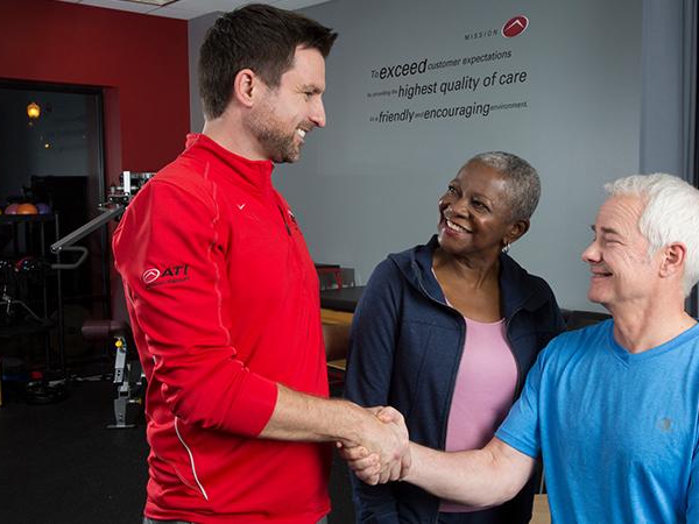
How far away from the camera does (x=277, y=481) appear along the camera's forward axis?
1409 mm

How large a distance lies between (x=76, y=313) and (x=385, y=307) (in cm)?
532

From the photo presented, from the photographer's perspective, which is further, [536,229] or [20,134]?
[20,134]

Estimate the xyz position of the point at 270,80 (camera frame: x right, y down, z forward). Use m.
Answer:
(-0.14, -0.33, 1.41)

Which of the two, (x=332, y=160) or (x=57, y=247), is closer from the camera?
(x=57, y=247)

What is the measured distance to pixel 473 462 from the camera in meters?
1.61

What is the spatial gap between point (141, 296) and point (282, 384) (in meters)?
0.28

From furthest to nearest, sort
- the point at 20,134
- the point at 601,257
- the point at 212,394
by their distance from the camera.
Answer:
the point at 20,134 → the point at 601,257 → the point at 212,394

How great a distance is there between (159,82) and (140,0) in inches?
30.4

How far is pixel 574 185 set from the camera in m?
4.22

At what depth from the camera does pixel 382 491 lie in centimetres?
170

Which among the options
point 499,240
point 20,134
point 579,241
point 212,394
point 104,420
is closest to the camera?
point 212,394

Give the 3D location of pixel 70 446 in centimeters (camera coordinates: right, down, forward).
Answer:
(-160, 106, 453)

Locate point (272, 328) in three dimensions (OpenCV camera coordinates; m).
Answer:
(-0.13, 0.12, 1.36)

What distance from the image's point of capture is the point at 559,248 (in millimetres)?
4298

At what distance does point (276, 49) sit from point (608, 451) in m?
0.95

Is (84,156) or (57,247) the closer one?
(57,247)

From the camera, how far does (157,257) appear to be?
1.20m

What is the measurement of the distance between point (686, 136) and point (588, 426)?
87.3 inches

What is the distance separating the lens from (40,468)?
13.6 feet

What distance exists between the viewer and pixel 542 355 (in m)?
1.64

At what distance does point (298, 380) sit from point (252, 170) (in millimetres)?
390

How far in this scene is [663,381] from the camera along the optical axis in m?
1.37
